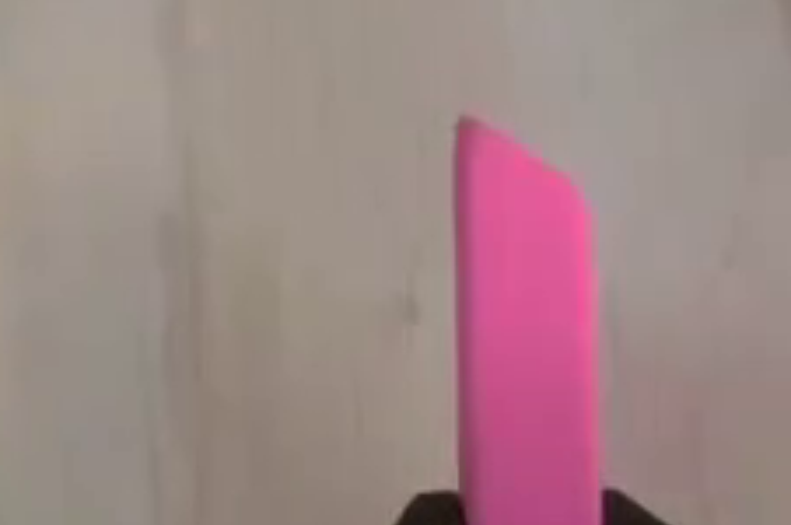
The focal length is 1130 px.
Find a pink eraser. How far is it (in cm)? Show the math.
Pixel: (530, 481)
Edges: (463, 473), (599, 471)
Apparent span = √((599 − 463)² + (473 − 471)²) = 136 px
Actual span ≈ 1.1 cm
Depth = focal length × actual span ÷ apparent span = 1130 × 1.1 ÷ 136 = 9.1 cm
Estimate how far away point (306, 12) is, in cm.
15.2
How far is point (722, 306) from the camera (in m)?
0.136
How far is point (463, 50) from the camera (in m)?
0.146
